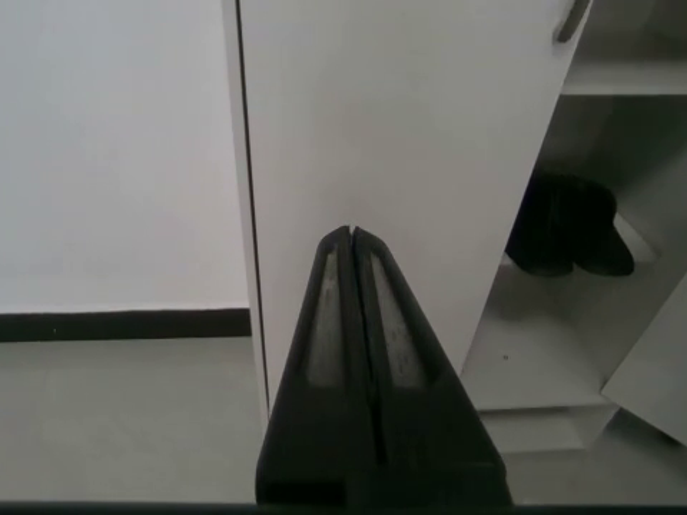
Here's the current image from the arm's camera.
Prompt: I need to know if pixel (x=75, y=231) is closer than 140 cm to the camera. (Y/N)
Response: Y

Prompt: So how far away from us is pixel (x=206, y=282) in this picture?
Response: I'd estimate 81.2 cm.

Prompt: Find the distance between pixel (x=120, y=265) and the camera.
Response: Looks like 76.7 cm.

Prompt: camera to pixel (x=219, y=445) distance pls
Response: 75.0 cm from the camera.

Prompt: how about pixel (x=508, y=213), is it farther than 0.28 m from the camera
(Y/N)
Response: Y

